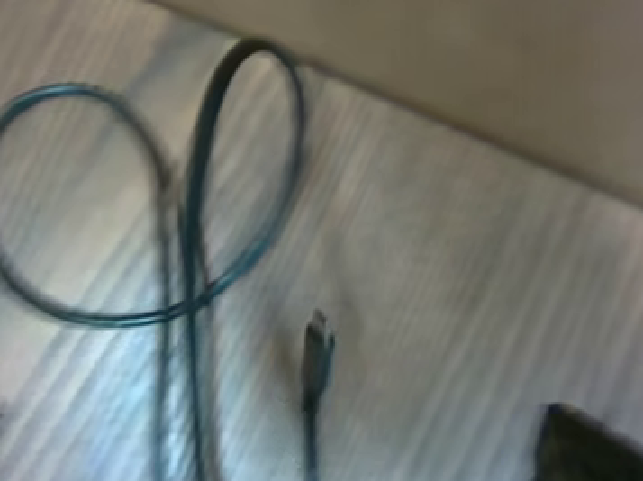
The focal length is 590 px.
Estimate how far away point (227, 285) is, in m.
0.230
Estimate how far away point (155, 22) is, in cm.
24.9
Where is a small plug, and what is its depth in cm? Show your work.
Location: (319, 335)
Endpoints: (312, 410), (322, 313)
Size in pixels = √((322 - 312)² + (410 - 313)²) = 98 px
Actual size ≈ 3.7 cm
Distance = focal length × actual size / size in pixels = 590 × 3.7 / 98 = 22.3 cm
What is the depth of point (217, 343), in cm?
22.7
